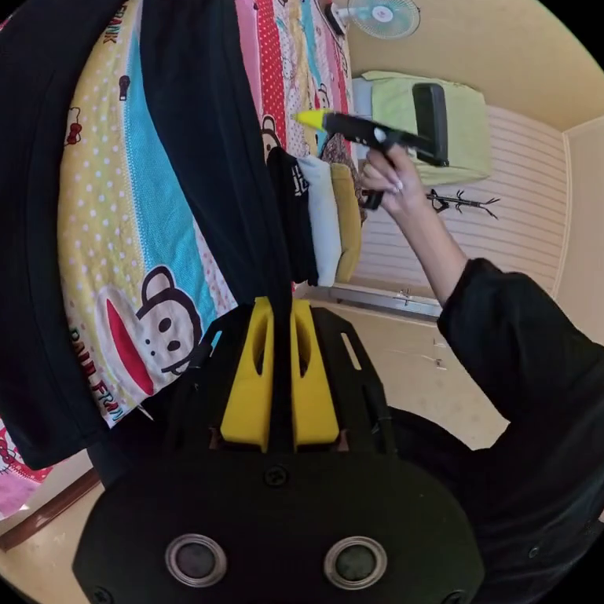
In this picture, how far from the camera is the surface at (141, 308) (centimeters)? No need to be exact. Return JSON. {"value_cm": 21}
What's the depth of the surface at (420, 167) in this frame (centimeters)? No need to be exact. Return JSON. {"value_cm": 137}
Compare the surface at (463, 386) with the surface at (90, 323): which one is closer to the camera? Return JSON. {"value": "surface at (90, 323)"}
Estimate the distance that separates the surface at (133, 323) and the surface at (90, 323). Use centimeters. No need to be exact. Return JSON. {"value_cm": 5}
